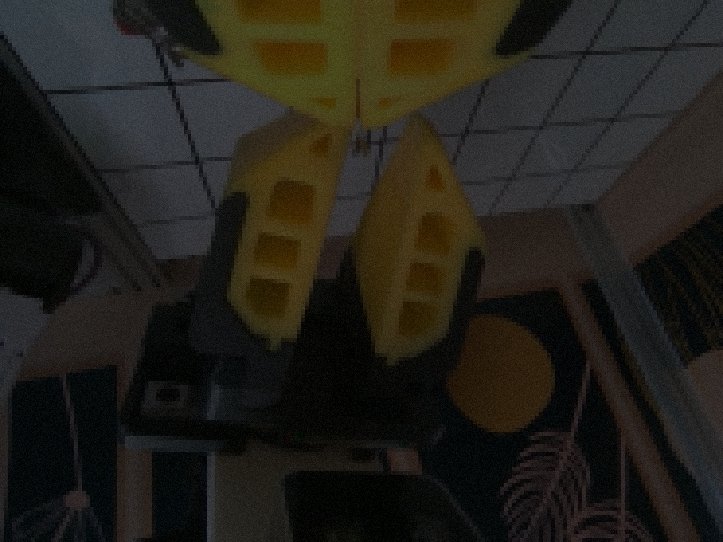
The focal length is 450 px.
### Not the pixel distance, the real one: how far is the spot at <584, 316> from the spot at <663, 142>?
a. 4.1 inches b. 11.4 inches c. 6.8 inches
b. 11.4 inches

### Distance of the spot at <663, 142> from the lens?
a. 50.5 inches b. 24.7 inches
b. 24.7 inches

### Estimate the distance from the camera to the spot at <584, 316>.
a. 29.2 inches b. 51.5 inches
a. 29.2 inches

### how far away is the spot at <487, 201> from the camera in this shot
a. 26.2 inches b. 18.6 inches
a. 26.2 inches

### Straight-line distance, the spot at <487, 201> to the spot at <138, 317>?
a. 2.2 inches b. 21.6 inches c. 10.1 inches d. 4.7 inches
b. 21.6 inches

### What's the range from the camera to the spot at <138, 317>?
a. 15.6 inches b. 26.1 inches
b. 26.1 inches

